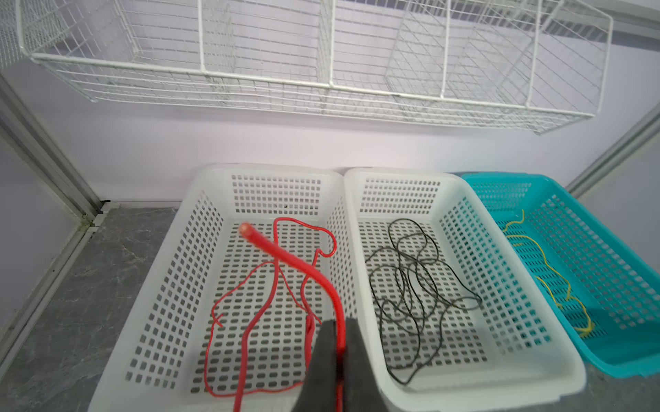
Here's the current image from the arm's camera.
(1) distance camera the point at [87, 321]
(Unit: millimetres) Return JSON.
Solution: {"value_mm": 327}
(2) What's the spatial distance between the point at [410, 135] and the point at [195, 344], in millimetres? Return JSON.
Solution: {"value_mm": 491}
(3) Compute the depth of the point at [458, 291] in camera coordinates. (Unit: millimetres) Return JSON.
Solution: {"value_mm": 426}
(4) Say which is nearer to the lens: the point at [263, 355] or the point at [410, 135]. Return JSON.
Solution: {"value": "point at [263, 355]"}
(5) How far does the camera sit from the point at [184, 137], in millimetres? Return JSON.
Solution: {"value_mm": 407}
(6) Estimate the camera's range to the point at [195, 344]. (Unit: millimetres) Return JSON.
Solution: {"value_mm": 319}
(7) What distance is there between the point at [263, 355] and the point at [184, 137], in millimetres? Return JSON.
Solution: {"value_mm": 358}
